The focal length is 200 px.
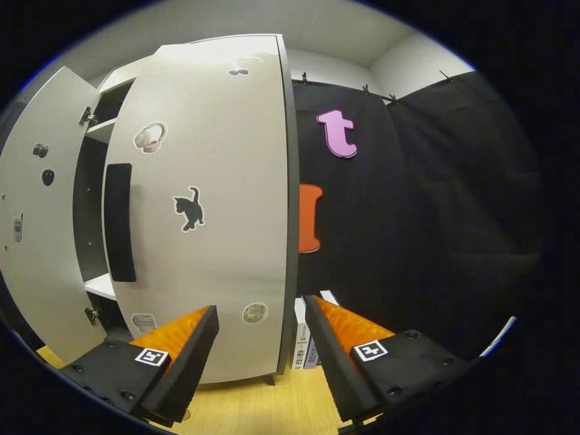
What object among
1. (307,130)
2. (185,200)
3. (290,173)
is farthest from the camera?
(307,130)

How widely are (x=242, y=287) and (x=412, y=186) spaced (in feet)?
3.323

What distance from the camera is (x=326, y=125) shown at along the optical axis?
2.879 feet

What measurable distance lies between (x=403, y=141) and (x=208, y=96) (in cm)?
108.0

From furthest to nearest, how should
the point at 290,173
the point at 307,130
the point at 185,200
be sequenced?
1. the point at 307,130
2. the point at 290,173
3. the point at 185,200

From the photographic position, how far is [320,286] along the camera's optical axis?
885 millimetres

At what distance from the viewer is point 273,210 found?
0.306 m

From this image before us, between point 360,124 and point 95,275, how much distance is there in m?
1.375

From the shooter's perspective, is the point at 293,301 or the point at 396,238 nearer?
the point at 293,301

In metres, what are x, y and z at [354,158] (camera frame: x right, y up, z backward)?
(0.333, 0.331, -0.895)

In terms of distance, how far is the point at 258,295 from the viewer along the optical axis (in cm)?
30.6

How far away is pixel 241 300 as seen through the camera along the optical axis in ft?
0.975

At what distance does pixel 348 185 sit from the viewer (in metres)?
0.889

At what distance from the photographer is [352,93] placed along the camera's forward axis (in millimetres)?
926

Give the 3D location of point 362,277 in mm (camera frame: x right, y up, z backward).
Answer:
(381, -336, -901)

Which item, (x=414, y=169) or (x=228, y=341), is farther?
(x=414, y=169)

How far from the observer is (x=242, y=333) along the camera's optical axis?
301 mm

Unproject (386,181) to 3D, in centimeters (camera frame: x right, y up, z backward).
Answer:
(51.3, 21.1, -90.9)

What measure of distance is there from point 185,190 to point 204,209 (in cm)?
4.6

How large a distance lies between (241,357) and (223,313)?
0.153 meters

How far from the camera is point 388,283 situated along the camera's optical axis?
0.912 meters

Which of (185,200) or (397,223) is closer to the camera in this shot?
(185,200)

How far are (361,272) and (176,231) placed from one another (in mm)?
890
